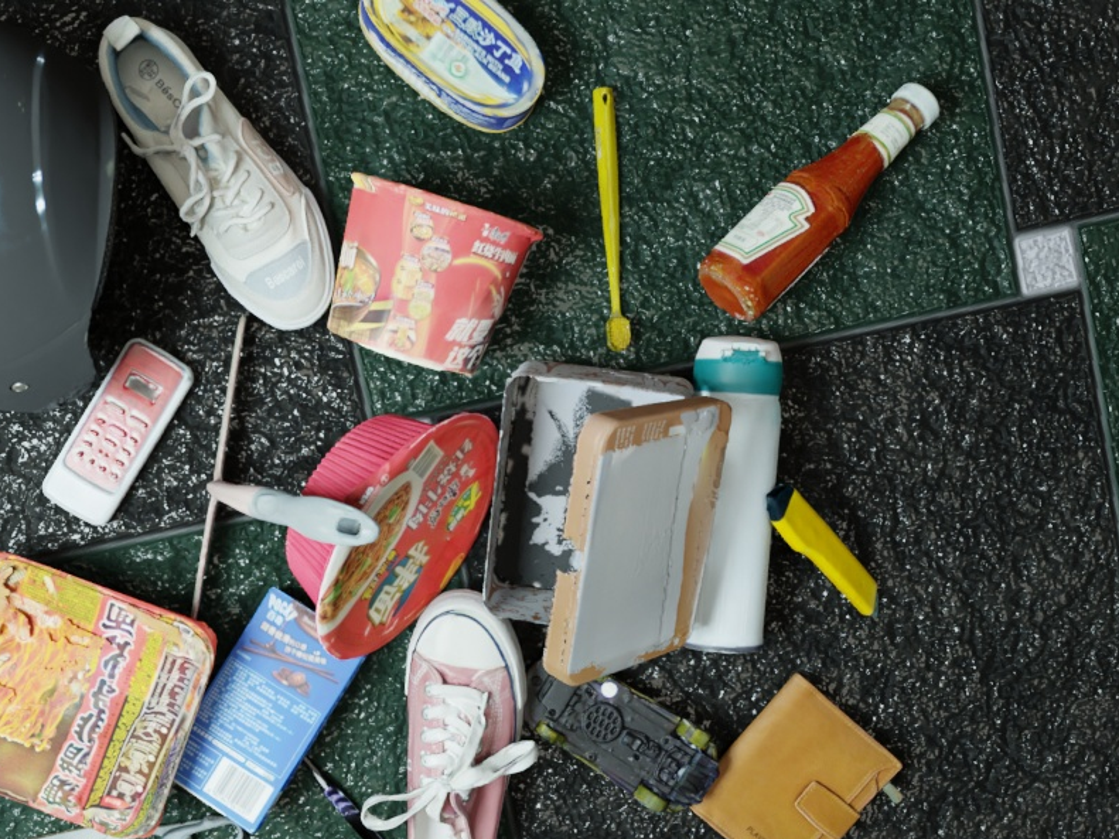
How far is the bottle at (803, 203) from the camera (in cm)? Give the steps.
Opposite edges: (715, 305), (929, 91)
Physical size across the view ≈ 21.8 cm
Apparent size = √((929 − 715)² + (305 − 91)²) = 303 px
Focal length ≈ 1300 px
Distance from the camera = focal length × physical size ÷ apparent size = 1300 × 21.8 ÷ 303 = 93.5 cm
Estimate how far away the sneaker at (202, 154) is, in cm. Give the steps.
Opposite edges: (117, 17), (319, 317)
Physical size across the view ≈ 24.9 cm
Apparent size = √((319 − 117)² + (317 − 17)²) = 362 px
Distance from the camera = focal length × physical size ÷ apparent size = 1300 × 24.9 ÷ 362 = 89.4 cm
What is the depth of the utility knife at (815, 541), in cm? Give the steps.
Opposite edges: (769, 491), (875, 609)
Physical size across the view ≈ 11.5 cm
Apparent size = √((875 − 769)² + (609 − 491)²) = 159 px
Distance from the camera = focal length × physical size ÷ apparent size = 1300 × 11.5 ÷ 159 = 94.0 cm
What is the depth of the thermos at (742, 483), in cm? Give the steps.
Opposite edges: (740, 336), (730, 653)
Physical size across the view ≈ 22.9 cm
Apparent size = √((740 − 730)² + (653 − 336)²) = 317 px
Distance from the camera = focal length × physical size ÷ apparent size = 1300 × 22.9 ÷ 317 = 93.9 cm
